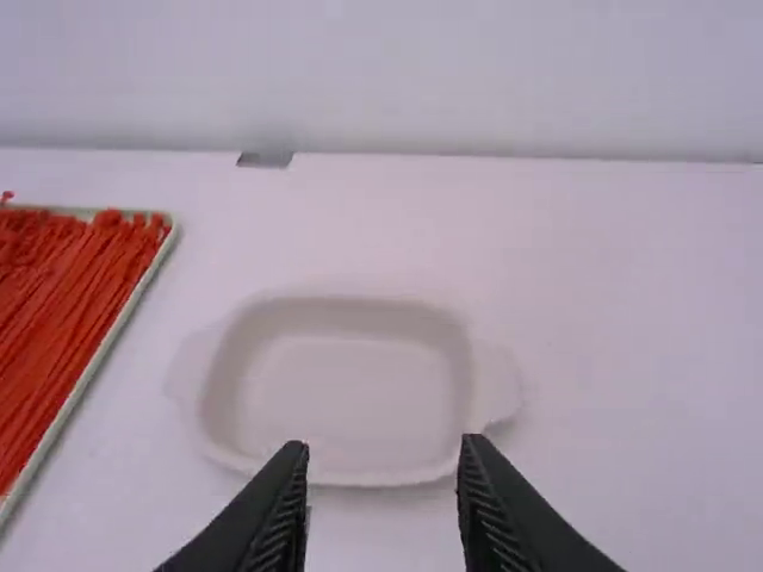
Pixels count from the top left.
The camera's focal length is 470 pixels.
Operator: Find: distance between gripper tips and the shallow white dish near (495, 386). Round it.
Robot: 25 centimeters
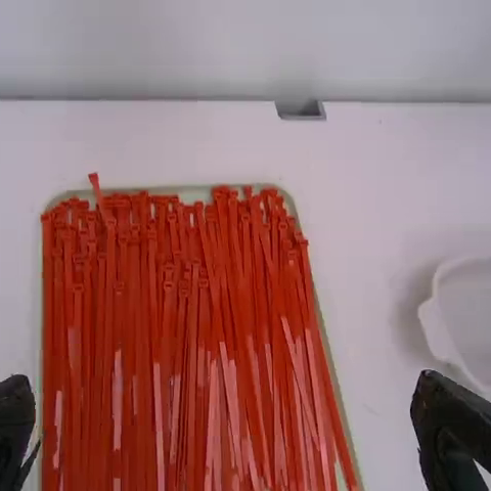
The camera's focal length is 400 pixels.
Operator: Find: distance between gripper tips and the pale rectangular tray near (328, 348). Round it.
Robot: 32 centimeters
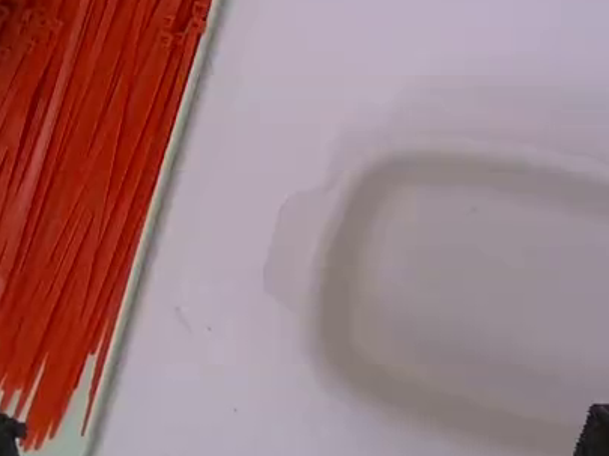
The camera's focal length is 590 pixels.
Operator: Find: distance between gripper tips and the white container near (522, 295). Round it.
Robot: 25 centimeters
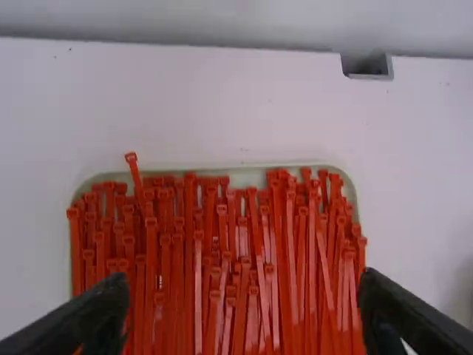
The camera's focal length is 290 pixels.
Operator: Find: distance between gripper tips and the bracket near (367, 64). Round it.
Robot: 35 centimeters
